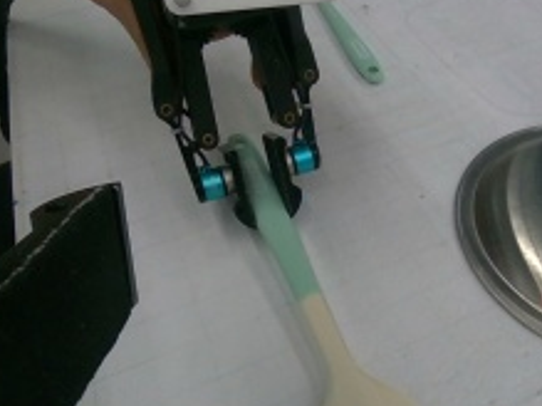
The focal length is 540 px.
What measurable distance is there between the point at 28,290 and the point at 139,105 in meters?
0.294

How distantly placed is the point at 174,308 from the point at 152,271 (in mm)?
25

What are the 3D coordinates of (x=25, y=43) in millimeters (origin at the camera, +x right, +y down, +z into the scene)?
(-179, -118, 412)

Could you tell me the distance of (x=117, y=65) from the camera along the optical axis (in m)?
0.381

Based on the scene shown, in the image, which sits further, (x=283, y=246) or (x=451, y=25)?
(x=451, y=25)

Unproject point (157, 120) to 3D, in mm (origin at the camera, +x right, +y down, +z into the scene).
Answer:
(-69, -51, 338)

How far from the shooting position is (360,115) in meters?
0.322

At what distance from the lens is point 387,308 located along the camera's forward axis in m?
0.236

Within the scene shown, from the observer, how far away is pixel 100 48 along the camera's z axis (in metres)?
0.397

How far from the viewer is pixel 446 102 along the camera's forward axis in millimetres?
320

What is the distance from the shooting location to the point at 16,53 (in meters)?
0.404

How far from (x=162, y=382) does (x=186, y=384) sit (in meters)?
0.010

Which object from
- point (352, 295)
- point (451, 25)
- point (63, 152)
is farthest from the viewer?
point (451, 25)

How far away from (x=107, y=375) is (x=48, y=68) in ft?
0.795

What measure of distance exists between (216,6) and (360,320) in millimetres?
141

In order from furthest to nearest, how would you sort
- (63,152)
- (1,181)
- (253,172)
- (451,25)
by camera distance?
(1,181)
(451,25)
(63,152)
(253,172)

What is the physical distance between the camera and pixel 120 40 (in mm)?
401

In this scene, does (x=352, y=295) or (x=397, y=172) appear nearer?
(x=352, y=295)

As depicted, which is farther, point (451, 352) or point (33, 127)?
point (33, 127)

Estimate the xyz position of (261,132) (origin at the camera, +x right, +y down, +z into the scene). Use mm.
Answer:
(-5, -42, 319)

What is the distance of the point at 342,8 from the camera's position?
1.323ft

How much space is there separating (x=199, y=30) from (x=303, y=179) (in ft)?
0.334

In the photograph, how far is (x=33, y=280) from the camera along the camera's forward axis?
7.0cm
